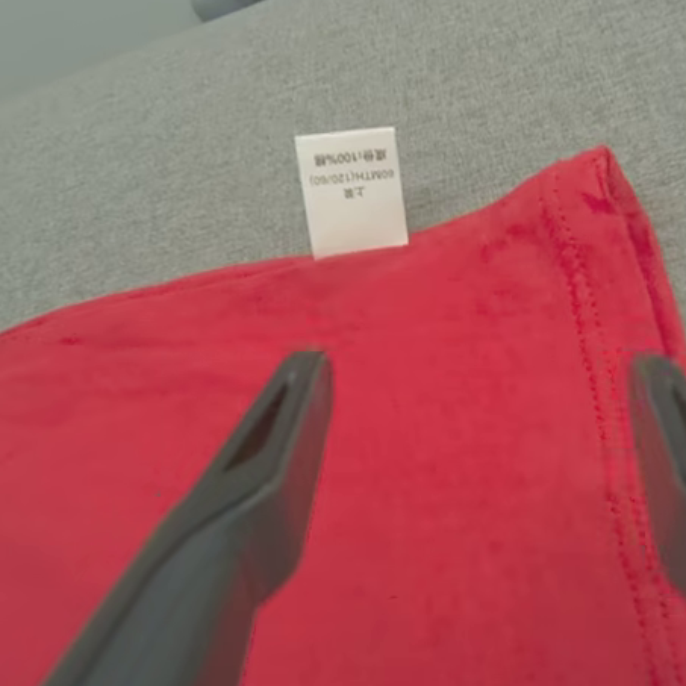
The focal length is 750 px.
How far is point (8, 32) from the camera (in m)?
0.612
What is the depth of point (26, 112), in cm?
32.6
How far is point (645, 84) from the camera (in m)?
0.217
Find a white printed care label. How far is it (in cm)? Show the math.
Pixel: (347, 161)
Edges: (344, 132), (359, 250)
Apparent size = √((359 - 344)² + (250 - 132)²) = 119 px
True size ≈ 3.1 cm
Distance = focal length · true size / apparent size = 750 · 3.1 / 119 = 19.5 cm
